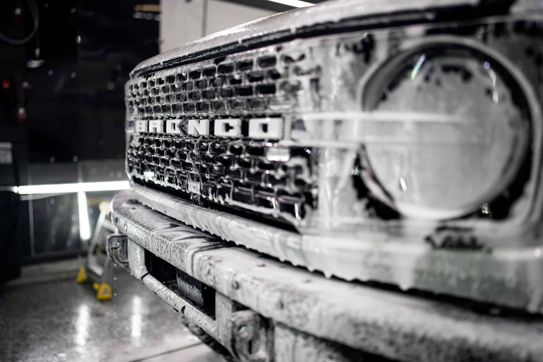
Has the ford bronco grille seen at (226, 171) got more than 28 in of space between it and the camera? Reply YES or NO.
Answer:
YES
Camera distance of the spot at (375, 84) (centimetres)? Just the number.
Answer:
97.3
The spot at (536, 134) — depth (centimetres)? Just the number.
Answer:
87.5
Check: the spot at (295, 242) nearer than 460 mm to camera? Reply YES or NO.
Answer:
NO
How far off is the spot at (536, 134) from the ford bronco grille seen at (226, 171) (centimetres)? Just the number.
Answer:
59.4
